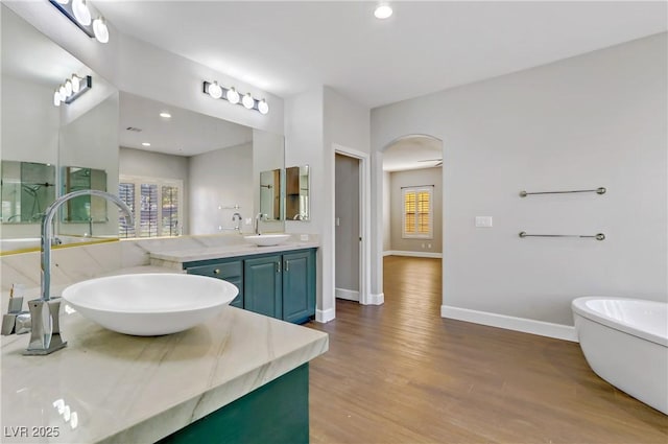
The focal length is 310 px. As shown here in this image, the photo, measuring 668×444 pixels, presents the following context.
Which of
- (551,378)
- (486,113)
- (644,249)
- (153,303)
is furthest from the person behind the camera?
(486,113)

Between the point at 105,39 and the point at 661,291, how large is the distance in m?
4.70

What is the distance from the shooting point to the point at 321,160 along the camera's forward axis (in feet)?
11.8

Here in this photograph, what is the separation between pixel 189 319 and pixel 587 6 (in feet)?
10.5

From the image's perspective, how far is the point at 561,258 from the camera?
3.09 metres

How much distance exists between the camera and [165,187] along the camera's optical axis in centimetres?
280

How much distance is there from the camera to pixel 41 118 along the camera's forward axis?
1552 mm

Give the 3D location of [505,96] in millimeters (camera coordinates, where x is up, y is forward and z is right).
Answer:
(1349, 3389, 1849)

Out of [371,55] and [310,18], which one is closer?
[310,18]

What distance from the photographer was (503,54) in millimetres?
2963

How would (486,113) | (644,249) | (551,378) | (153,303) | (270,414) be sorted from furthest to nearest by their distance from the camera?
(486,113) → (644,249) → (551,378) → (153,303) → (270,414)

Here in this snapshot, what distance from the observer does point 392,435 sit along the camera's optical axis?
172cm

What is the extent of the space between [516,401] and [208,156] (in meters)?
3.22

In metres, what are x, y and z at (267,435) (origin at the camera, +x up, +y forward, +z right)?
(-0.53, 0.79, -0.17)

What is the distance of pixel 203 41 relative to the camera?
8.75ft

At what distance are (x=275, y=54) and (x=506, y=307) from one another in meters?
3.47

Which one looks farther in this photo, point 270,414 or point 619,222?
point 619,222

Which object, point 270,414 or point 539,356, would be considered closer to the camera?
point 270,414

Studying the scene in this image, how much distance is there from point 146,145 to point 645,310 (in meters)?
4.29

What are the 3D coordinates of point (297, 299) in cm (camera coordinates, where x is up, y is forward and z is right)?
(-84, 344, -39)

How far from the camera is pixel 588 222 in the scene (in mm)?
2959

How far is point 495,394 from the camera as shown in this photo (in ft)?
6.91

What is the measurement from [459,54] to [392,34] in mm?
774
